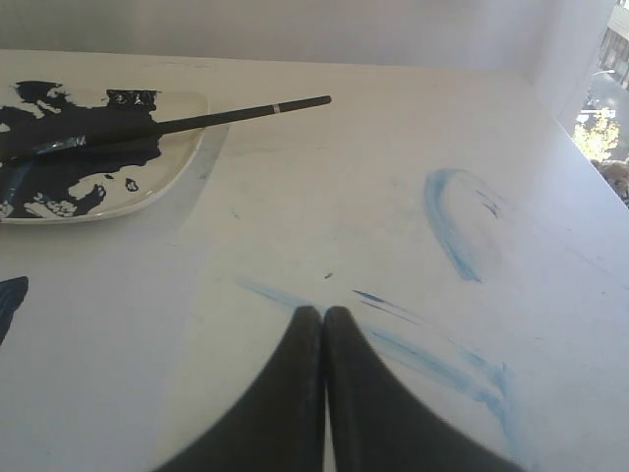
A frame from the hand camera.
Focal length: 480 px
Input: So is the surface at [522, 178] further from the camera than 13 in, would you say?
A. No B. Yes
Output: B
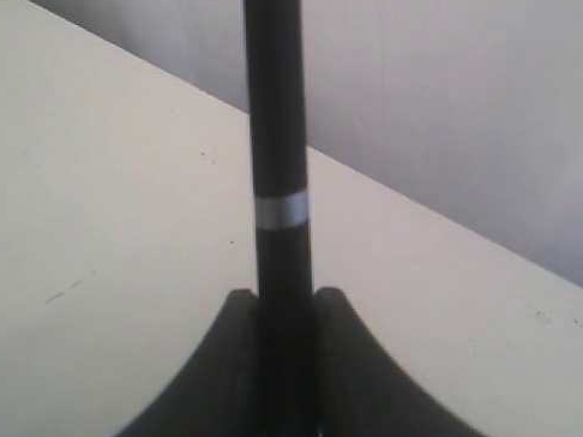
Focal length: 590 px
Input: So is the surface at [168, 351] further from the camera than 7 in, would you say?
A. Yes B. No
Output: A
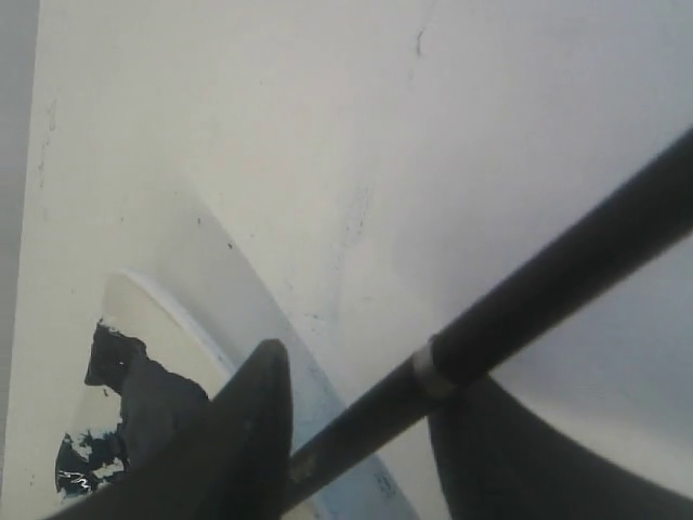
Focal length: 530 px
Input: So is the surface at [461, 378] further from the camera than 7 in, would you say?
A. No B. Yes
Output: A
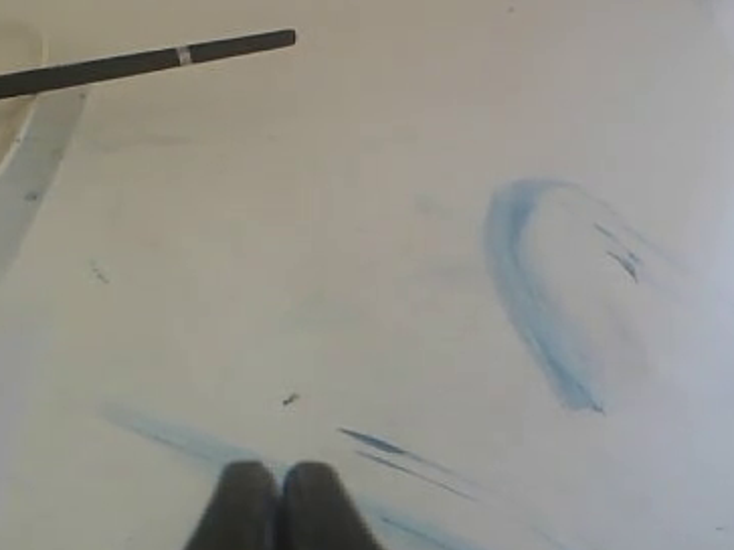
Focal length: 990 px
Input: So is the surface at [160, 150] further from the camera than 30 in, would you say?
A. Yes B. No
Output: B
